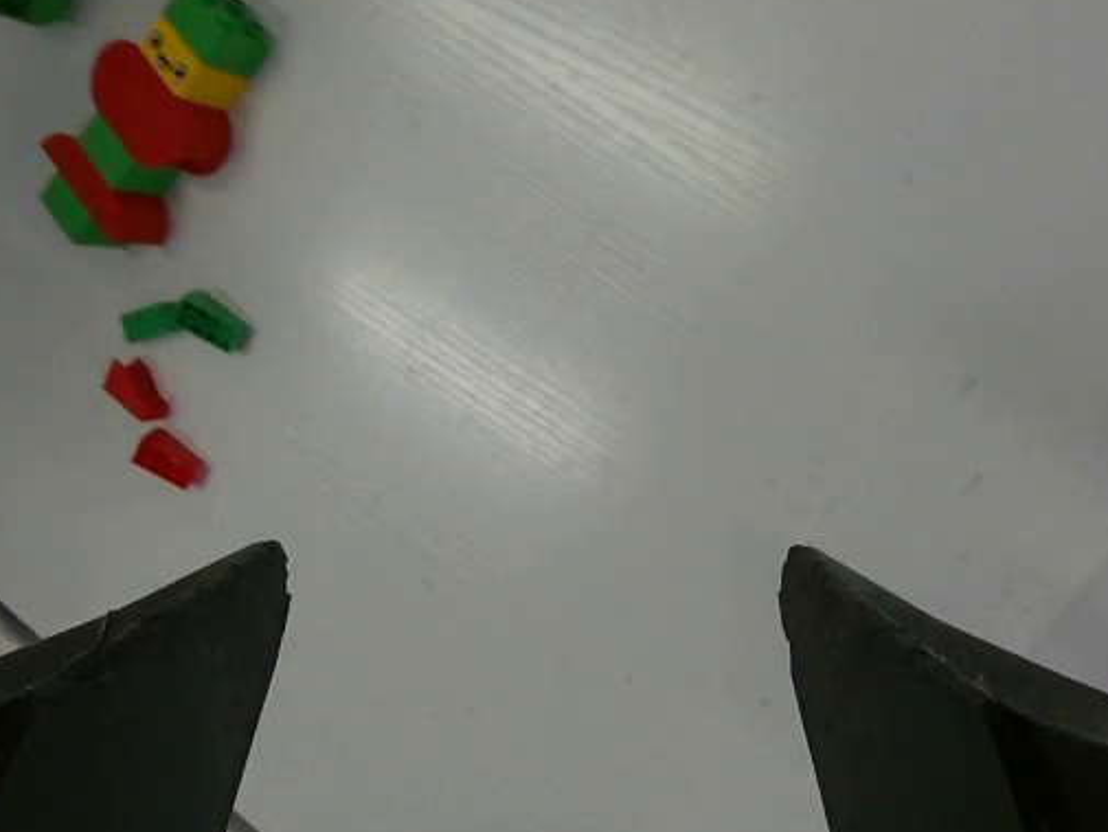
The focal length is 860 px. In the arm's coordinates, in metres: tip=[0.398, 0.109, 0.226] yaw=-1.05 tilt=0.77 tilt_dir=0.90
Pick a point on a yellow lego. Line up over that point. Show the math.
Yellow lego: at (196, 82)
Where the gripper would land: (733, 414)
Error right in the image ≈ -0.238 m
Error up in the image ≈ 0.141 m
Image right, in the arm's axes = (cos(yaw), sin(yaw)) = (cos(-1.05), sin(-1.05)) = (0.498, -0.867)
Image up, in the arm's axes = (-sin(yaw), cos(yaw)) = (0.867, 0.498)
Move = error right × image right + error up × image up = -0.238 × (0.498, -0.867) + 0.141 × (0.867, 0.498) = (0.004, 0.277) m
Goal = tip + move = (0.398, 0.109) + (0.004, 0.277) = (0.402, 0.386) m
Length of the move = √(0.004² + 0.277²) = 0.277 m
Lined up already (within 0.02 m)? 0.277 ≥ 0.02, so no
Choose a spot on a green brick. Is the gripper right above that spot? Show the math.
Green brick: at (216, 23)
Where the gripper would land: (733, 414)
Error right in the image ≈ -0.224 m
Error up in the image ≈ 0.164 m
Image right, in the arm's axes = (cos(yaw), sin(yaw)) = (cos(-1.05), sin(-1.05)) = (0.498, -0.867)
Image up, in the arm's axes = (-sin(yaw), cos(yaw)) = (0.867, 0.498)
Move = error right × image right + error up × image up = -0.224 × (0.498, -0.867) + 0.164 × (0.867, 0.498) = (0.031, 0.276) m
Goal = tip + move = (0.398, 0.109) + (0.031, 0.276) = (0.429, 0.385) m
Length of the move = √(0.031² + 0.276²) = 0.278 m
Lined up (within 0.02 m)? 0.278 ≥ 0.02, so no
